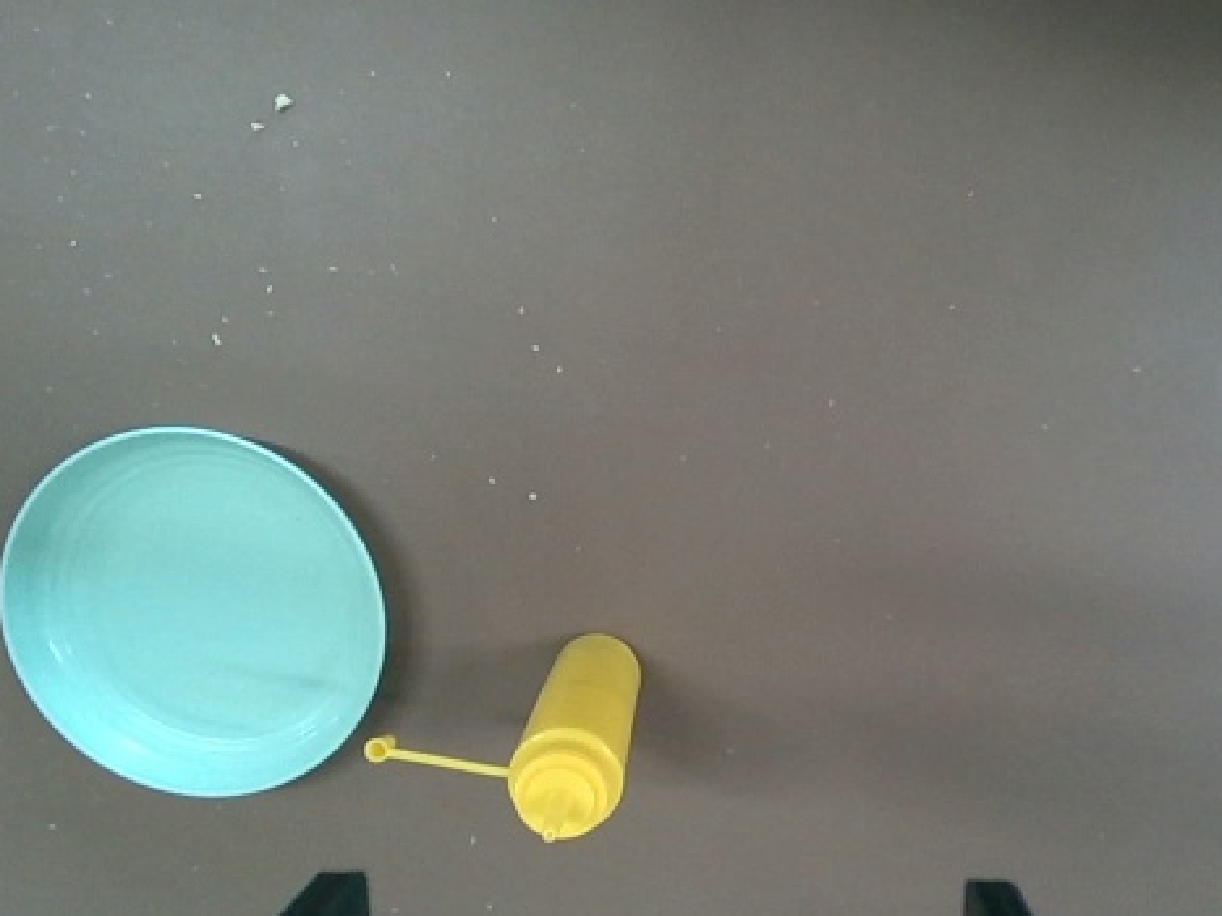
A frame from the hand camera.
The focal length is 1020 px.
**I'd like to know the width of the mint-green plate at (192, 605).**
7.8 in.

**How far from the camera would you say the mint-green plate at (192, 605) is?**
21.3 in.

